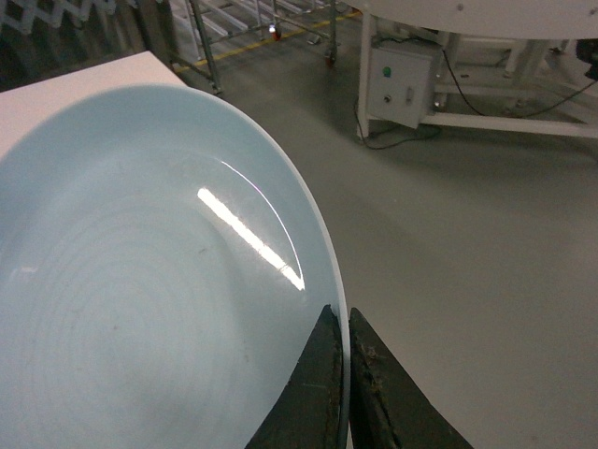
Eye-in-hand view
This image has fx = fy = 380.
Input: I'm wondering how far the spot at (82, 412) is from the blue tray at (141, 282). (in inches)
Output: Estimated: 1.8 inches.
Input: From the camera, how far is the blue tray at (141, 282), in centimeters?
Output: Close to 13.3 centimeters.
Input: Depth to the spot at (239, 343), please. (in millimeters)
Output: 115 millimeters, roughly.
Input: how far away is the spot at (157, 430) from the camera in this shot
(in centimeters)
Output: Maybe 11.5 centimeters.
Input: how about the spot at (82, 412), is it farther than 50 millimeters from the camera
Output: yes
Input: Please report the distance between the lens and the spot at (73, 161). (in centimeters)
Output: Depth: 14.3 centimeters.
